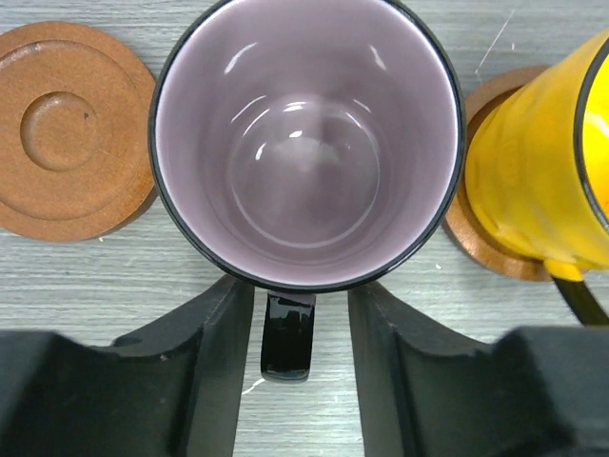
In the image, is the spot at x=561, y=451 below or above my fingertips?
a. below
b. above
a
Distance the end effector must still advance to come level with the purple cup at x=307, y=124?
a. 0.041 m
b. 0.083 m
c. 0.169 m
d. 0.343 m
a
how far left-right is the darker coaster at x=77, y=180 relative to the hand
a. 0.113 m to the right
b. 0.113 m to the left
b
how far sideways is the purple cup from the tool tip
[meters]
0.003 m to the right
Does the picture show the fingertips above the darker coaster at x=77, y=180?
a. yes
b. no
b
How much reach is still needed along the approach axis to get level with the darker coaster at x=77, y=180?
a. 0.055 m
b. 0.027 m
a
